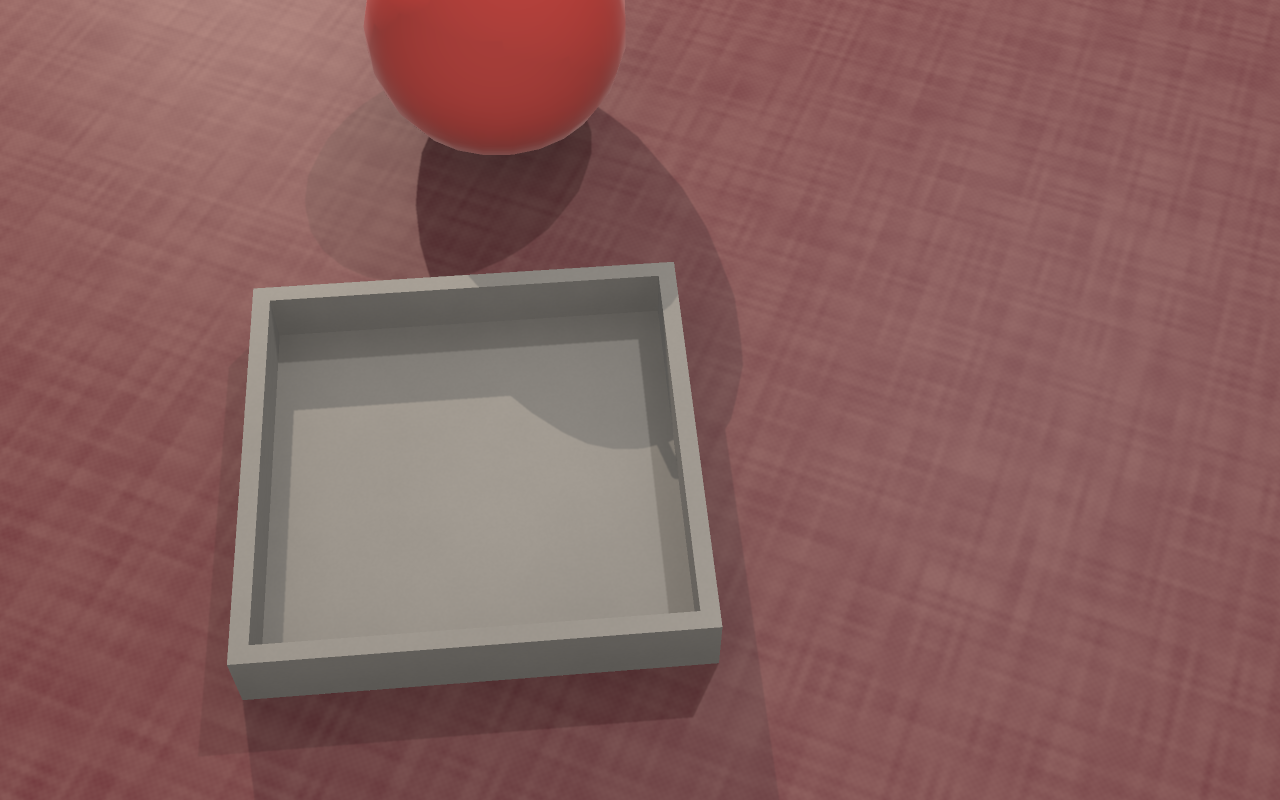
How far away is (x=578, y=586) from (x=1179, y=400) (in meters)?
0.154

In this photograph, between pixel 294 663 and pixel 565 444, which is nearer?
pixel 294 663

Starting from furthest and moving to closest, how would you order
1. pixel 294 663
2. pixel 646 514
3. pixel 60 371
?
pixel 60 371 → pixel 646 514 → pixel 294 663

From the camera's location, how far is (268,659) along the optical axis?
329mm

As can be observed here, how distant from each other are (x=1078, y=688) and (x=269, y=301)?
0.677 feet

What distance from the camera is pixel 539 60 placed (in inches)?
15.47

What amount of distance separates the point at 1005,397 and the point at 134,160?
0.786ft

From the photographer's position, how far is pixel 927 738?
0.337m

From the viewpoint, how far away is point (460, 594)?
0.353m

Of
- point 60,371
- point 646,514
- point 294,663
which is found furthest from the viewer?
point 60,371

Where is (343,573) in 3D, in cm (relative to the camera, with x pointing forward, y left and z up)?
(35.6, 6.6, -3.9)

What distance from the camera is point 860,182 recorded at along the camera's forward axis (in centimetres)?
43.1

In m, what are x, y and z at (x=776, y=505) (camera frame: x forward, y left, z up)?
(0.371, -0.032, -0.024)

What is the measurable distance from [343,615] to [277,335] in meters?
0.080

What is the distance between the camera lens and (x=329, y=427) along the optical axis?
0.379 m

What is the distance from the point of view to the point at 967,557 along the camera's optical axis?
0.363 m

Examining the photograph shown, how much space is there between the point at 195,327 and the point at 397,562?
9.0 centimetres

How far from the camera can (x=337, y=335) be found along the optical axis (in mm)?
396

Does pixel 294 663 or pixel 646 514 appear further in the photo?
pixel 646 514

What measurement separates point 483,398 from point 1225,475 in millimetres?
176

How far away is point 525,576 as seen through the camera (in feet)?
1.167

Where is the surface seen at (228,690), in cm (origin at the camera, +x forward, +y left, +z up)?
(34.2, 8.8, -6.2)
